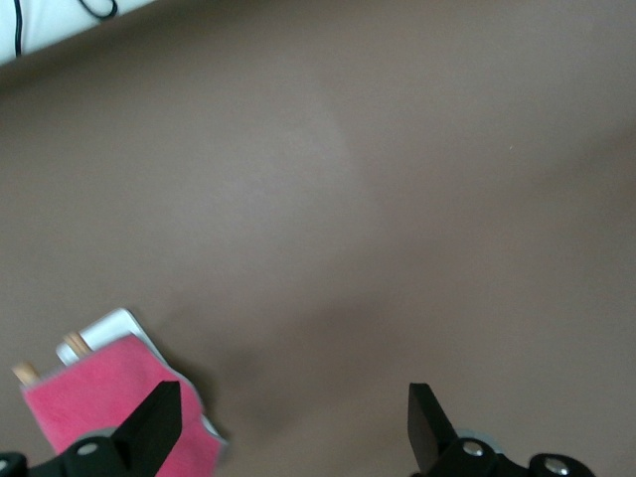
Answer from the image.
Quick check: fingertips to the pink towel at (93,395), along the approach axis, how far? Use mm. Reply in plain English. The along-axis distance from the fingertips to the pink towel works out to 249 mm.
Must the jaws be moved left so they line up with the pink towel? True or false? True.
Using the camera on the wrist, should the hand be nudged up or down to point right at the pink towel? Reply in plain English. For the fingers to point right at the pink towel, the wrist-cam view says move down.
